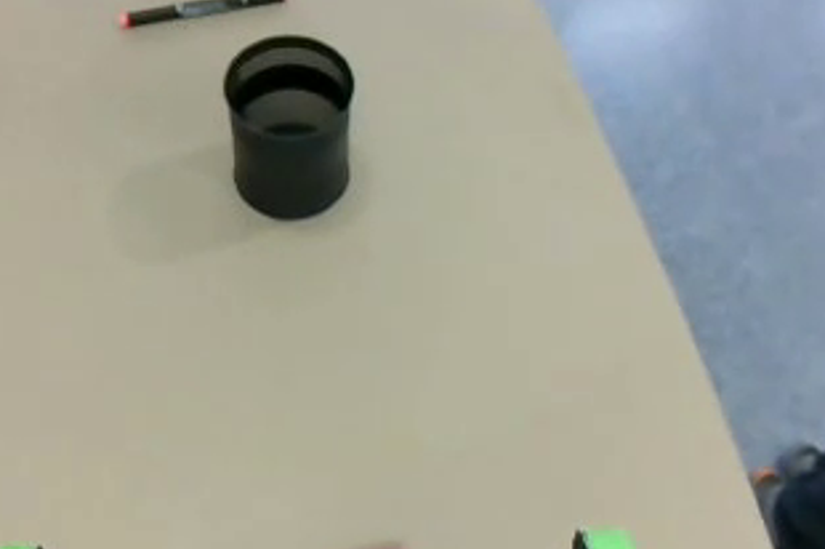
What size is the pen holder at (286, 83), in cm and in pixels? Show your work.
Physical span ≈ 12.4 cm
Edge pixels: (288, 35), (288, 219)
Span in pixels = 219 - 35 = 184 px
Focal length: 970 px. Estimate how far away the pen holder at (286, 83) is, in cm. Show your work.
Depth = focal length × physical span / span in pixels = 970 × 12.4 / 184 = 65.4 cm
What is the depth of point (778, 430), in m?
1.58
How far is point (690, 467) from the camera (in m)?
0.58
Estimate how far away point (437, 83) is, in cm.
71.8
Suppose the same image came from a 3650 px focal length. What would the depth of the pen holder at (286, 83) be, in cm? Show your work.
Depth = focal length × physical span / span in pixels = 3650 × 12.4 / 184 = 246.0 cm
